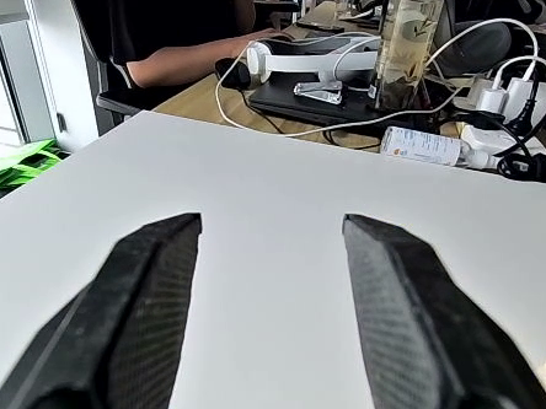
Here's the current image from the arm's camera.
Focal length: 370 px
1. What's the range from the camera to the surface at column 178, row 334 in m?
0.079
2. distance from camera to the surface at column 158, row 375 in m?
0.067
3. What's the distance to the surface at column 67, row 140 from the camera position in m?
1.652
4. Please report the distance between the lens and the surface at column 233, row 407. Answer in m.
0.197
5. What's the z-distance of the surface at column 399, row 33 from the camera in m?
0.505
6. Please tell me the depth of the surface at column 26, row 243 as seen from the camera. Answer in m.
0.289
